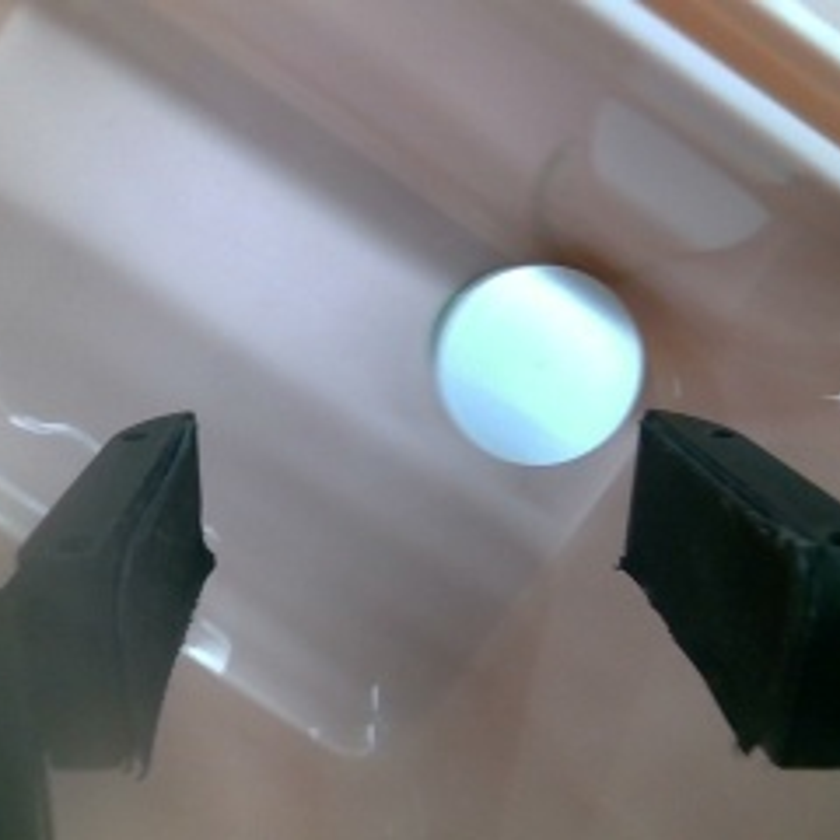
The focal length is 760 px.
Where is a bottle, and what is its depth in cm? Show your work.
Position in the image: (537, 365)
Opposite edges: (433, 357), (646, 375)
Apparent size = √((646 - 433)² + (375 - 357)²) = 214 px
True size ≈ 4.2 cm
Distance = focal length × true size / apparent size = 760 × 4.2 / 214 = 14.9 cm
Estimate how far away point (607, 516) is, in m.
0.206
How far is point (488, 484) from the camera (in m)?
0.209
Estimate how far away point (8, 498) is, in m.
0.217
